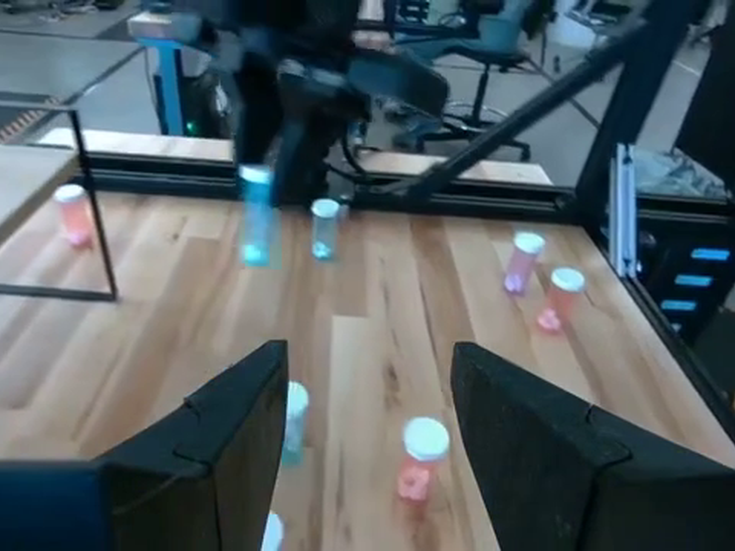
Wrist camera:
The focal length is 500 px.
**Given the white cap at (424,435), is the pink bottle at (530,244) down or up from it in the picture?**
Up.

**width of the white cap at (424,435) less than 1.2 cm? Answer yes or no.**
No.

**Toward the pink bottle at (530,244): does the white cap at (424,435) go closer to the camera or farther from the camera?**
Farther.

